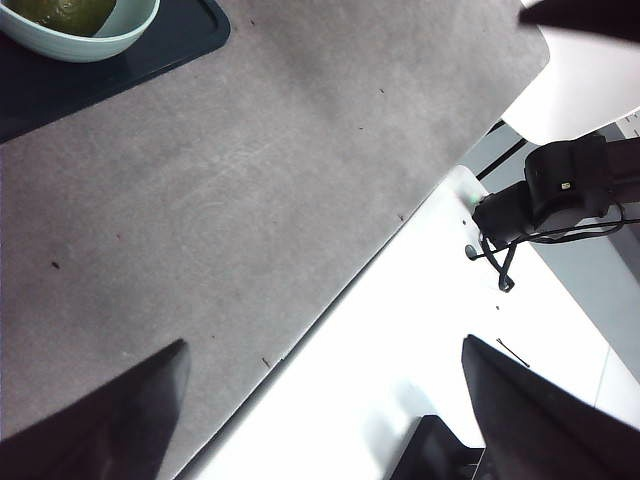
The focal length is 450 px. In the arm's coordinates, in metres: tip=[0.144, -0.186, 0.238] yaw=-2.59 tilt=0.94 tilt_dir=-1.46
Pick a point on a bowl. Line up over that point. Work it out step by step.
Bowl: at (101, 41)
Where the gripper would land: (159, 419)
Error right in the image ~ -0.086 m
Error up in the image ~ 0.223 m
Image right, in the arm's axes = (cos(yaw), sin(yaw)) = (cos(-2.59), sin(-2.59)) = (-0.852, -0.524)
Image up, in the arm's axes = (-sin(yaw), cos(yaw)) = (0.524, -0.852)
Move = error right * image right + error up * image up = -0.086 * (-0.852, -0.524) + 0.223 * (0.524, -0.852) = (0.190, -0.145) m
Goal = tip + move = (0.144, -0.186) + (0.190, -0.145) = (0.334, -0.331) m
Length of the move = sqrt(0.190**2 + (-0.145)**2) = 0.239 m
Lined up already (within 0.02 m)? 0.239 >= 0.02, so no
